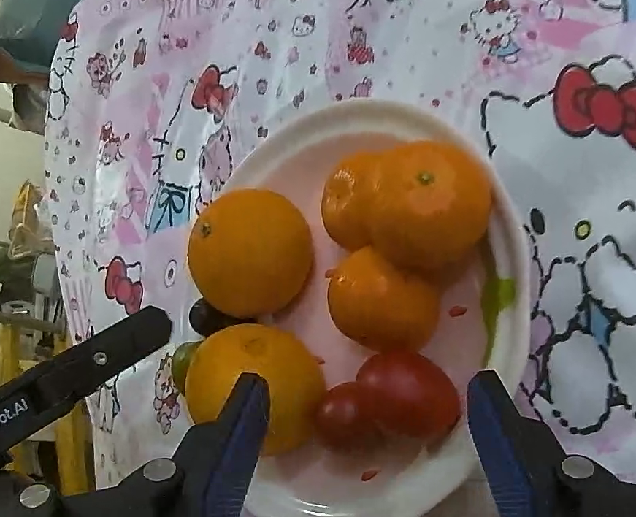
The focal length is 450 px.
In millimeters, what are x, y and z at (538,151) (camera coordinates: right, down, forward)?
(81, -40, 150)

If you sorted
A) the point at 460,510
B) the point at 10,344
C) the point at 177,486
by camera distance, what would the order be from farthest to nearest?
the point at 10,344, the point at 460,510, the point at 177,486

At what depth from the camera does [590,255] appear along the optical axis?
13.0 centimetres

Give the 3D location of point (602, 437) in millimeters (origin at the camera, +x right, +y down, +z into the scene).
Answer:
(91, 58, 117)

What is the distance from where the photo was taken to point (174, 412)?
26.7 cm

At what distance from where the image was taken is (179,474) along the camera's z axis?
7.9cm

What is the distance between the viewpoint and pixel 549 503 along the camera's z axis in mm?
65

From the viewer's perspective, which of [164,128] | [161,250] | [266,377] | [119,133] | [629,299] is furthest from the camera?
[119,133]

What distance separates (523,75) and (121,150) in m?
0.340

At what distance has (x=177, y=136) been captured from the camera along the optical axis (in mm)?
329

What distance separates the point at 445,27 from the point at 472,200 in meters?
0.109

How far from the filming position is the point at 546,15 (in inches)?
6.10

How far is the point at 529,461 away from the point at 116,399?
0.291 metres

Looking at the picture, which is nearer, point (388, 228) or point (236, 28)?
point (388, 228)

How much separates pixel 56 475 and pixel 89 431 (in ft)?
1.689

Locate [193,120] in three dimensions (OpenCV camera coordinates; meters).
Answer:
(-0.095, -0.102, 0.320)

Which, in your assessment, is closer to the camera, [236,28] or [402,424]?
[402,424]

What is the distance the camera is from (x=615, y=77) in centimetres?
12.9

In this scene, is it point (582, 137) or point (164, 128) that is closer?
point (582, 137)

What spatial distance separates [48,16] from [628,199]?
58.8 cm

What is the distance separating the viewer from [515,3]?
0.167m

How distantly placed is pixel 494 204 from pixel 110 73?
0.440 meters

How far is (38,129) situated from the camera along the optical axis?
73.9 centimetres
